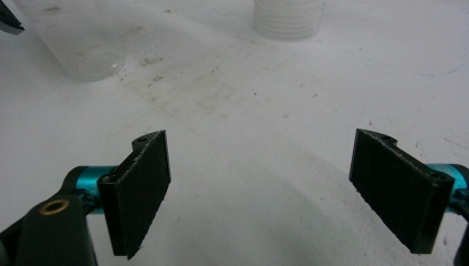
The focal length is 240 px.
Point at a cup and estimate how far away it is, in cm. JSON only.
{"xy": [287, 19], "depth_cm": 22.0}
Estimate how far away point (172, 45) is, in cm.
23.8
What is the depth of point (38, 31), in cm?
17.2
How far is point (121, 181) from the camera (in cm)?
6.3
